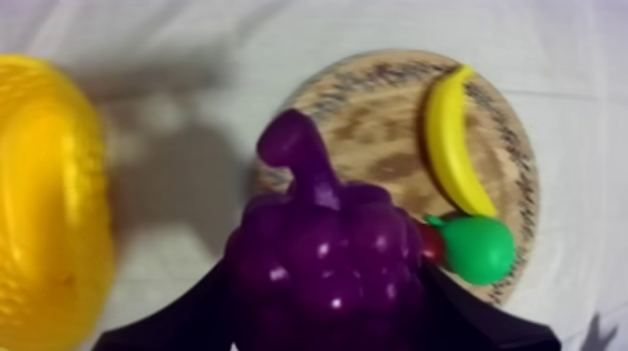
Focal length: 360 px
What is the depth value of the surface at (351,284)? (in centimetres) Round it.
9

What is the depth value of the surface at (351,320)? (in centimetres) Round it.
9

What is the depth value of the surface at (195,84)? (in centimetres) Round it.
32

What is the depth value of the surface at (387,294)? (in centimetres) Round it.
9

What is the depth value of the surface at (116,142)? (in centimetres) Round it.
31

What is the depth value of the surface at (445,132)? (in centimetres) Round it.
31

